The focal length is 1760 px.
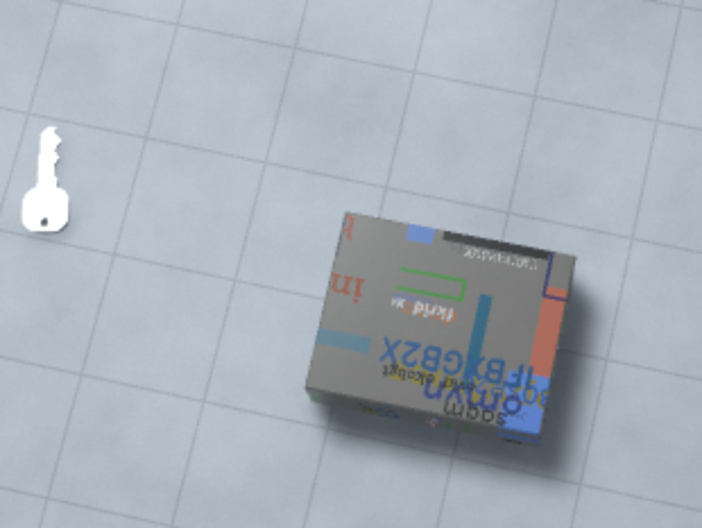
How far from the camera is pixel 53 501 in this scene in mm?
683

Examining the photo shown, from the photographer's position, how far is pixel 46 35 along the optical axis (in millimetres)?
734

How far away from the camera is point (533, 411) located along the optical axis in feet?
2.122

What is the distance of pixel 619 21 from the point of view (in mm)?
714

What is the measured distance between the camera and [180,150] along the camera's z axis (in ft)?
2.349

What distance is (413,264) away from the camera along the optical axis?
0.665m

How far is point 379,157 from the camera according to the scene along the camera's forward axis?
2.323 feet
